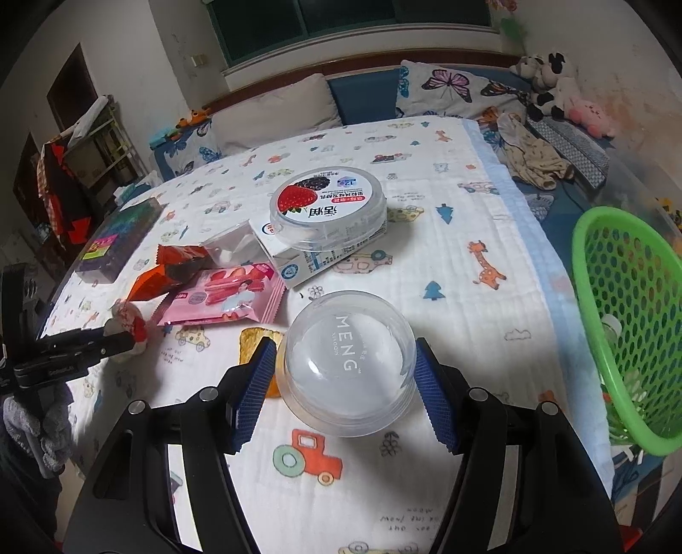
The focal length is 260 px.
Question: At what distance from the camera does the yoghurt tub near 328,209 appear? In centimetres, please. No need to be exact. Digits only.
Answer: 18

Question: At what distance from the camera does the white carton near 299,264 appear? In centimetres, please. No need to be exact. Digits only.
Answer: 20

Question: At what distance from the camera does the paper near 128,324 appear? In centimetres, please. No need to be exact. Digits only.
Answer: 19

Question: At what distance from the camera does the spot at 344,352 appear? In centimetres, please. No need to be exact. Digits only.
Answer: 12

Question: At what distance from the camera does the spot at 293,385 appear? In centimetres, please. No need to be exact. Digits only.
Answer: 11

Question: At what distance from the camera does the spot at 173,88 appear? In centimetres, please. No need to be exact. Digits only.
Answer: 105

